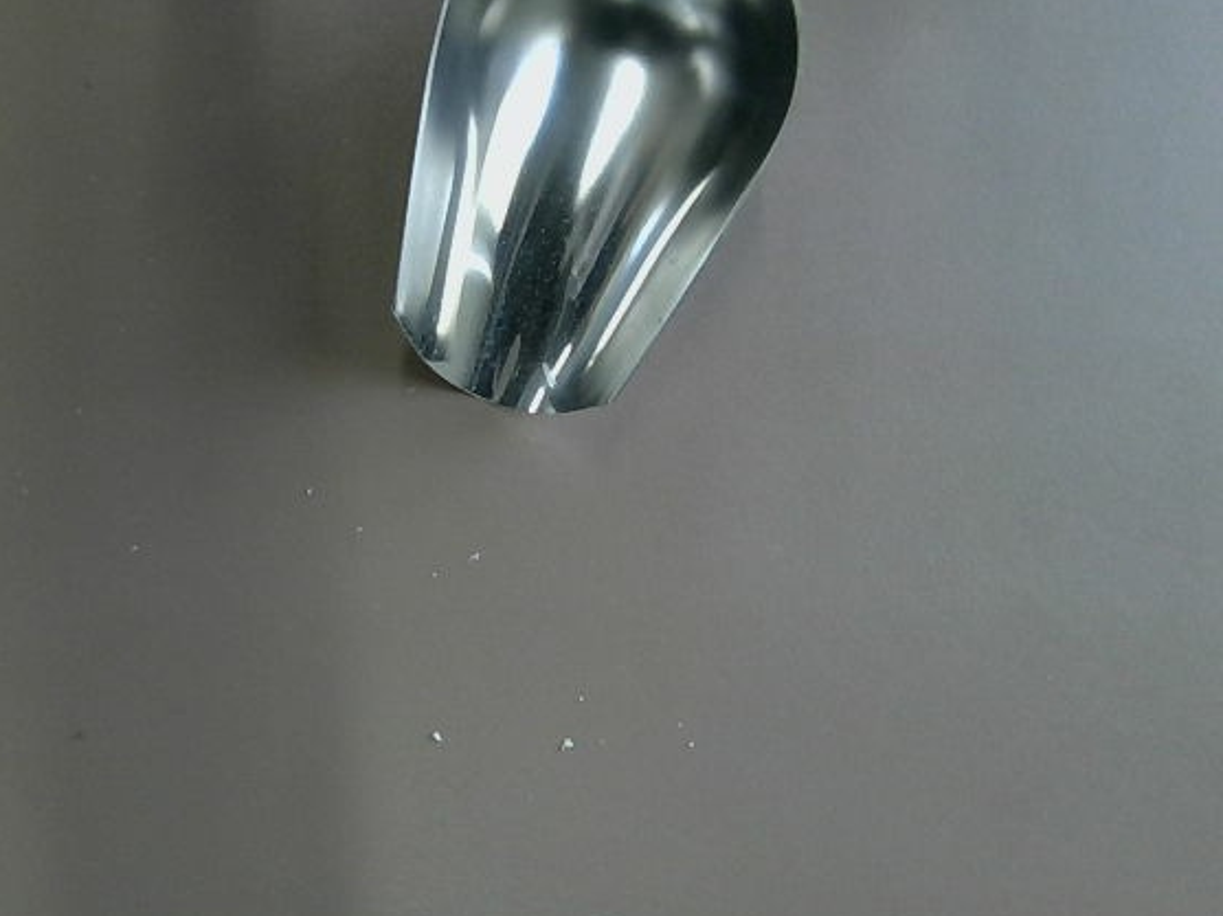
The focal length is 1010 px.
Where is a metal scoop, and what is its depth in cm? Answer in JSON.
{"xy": [615, 53], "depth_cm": 28.4}
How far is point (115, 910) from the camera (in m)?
0.300
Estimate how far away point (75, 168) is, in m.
0.299
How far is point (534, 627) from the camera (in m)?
0.306
